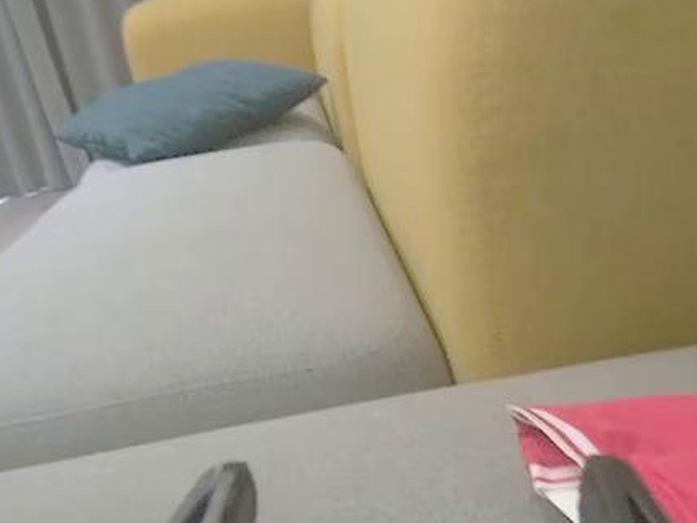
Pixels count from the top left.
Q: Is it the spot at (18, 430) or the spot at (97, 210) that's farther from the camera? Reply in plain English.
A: That would be the spot at (97, 210).
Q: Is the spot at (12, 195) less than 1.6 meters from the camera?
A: No.
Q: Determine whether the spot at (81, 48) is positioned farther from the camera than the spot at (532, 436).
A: Yes.
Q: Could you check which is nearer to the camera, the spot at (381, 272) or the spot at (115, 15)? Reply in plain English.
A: That would be the spot at (381, 272).
